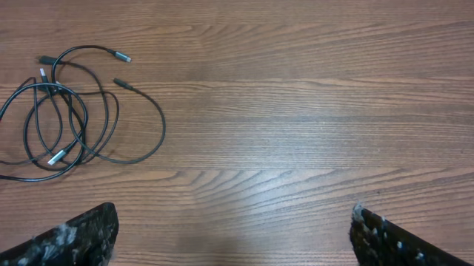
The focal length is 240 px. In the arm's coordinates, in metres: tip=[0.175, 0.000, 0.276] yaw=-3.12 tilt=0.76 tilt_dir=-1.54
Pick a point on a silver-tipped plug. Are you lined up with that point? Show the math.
Silver-tipped plug: pixel (122, 56)
Going straight down, the gripper lands at: (237, 210)
Offset right in the image ≈ -0.213 m
Offset up in the image ≈ 0.268 m
Image right, in the arm's axes = (cos(yaw), sin(yaw)) = (cos(-3.12), sin(-3.12)) = (-1.000, -0.022)
Image up, in the arm's axes = (-sin(yaw), cos(yaw)) = (0.022, -1.000)
Move = offset right × image right + offset up × image up = -0.213 × (-1.000, -0.022) + 0.268 × (0.022, -1.000) = (0.219, -0.263) m
New position = tip + move = (0.175, 0.000) + (0.219, -0.263) = (0.394, -0.263) m
Length of the move = √(0.219² + (-0.263)²) = 0.342 m
Lined up (within 0.02 m)? 0.342 ≥ 0.02, so no
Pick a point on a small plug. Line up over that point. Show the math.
Small plug: pixel (61, 154)
Going straight down, the gripper lands at: (237, 210)
Offset right in the image ≈ -0.287 m
Offset up in the image ≈ 0.084 m
Image right, in the arm's axes = (cos(yaw), sin(yaw)) = (cos(-3.12), sin(-3.12)) = (-1.000, -0.022)
Image up, in the arm's axes = (-sin(yaw), cos(yaw)) = (0.022, -1.000)
Move = offset right × image right + offset up × image up = -0.287 × (-1.000, -0.022) + 0.084 × (0.022, -1.000) = (0.289, -0.078) m
New position = tip + move = (0.175, 0.000) + (0.289, -0.078) = (0.464, -0.078) m
Length of the move = √(0.289² + (-0.078)²) = 0.299 m
Already lined up (within 0.02 m)? 0.299 ≥ 0.02, so no
